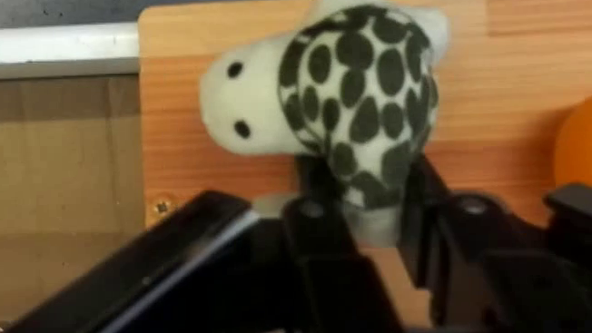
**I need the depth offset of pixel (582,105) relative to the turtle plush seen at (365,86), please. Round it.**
The camera's distance to pixel (582,105) is greater than its distance to the turtle plush seen at (365,86) by 5 centimetres.

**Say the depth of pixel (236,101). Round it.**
Measured from the camera, pixel (236,101) is 16 centimetres away.

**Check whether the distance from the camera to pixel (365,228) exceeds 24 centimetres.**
no

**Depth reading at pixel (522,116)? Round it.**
Along the camera's viewing axis, pixel (522,116) is 21 centimetres out.

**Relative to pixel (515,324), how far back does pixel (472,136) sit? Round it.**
Along the depth axis, pixel (472,136) lies beyond pixel (515,324) by 12 centimetres.

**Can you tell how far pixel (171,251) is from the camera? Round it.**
The camera is separated from pixel (171,251) by 11 centimetres.

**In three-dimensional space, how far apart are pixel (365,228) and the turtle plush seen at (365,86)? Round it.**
Pixel (365,228) and the turtle plush seen at (365,86) are 3 centimetres apart.

